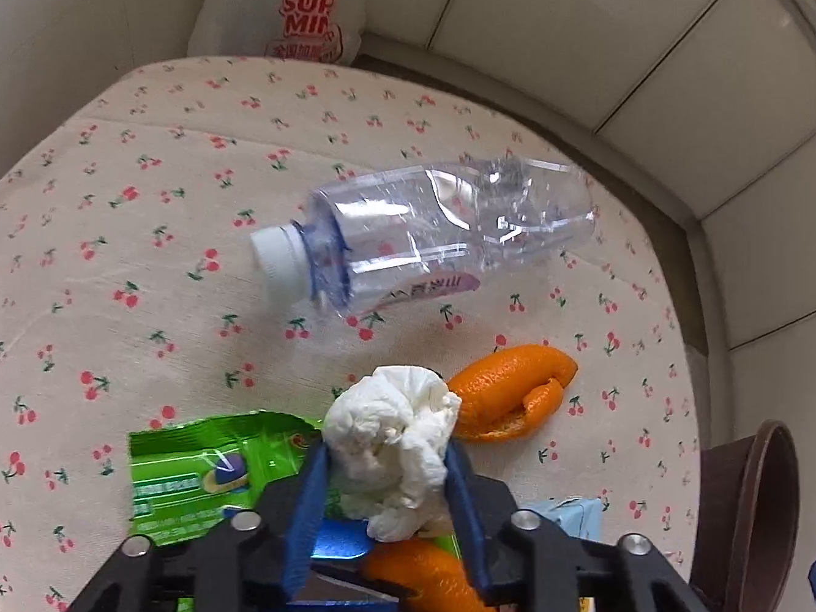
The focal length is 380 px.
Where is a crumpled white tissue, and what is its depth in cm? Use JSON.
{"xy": [393, 442], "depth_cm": 10.9}
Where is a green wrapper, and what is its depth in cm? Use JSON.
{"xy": [198, 472], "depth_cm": 12.6}
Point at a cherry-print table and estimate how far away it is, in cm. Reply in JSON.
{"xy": [88, 258], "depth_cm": 14.4}
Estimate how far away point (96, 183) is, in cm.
15.5
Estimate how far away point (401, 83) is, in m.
0.24
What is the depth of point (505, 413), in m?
0.15
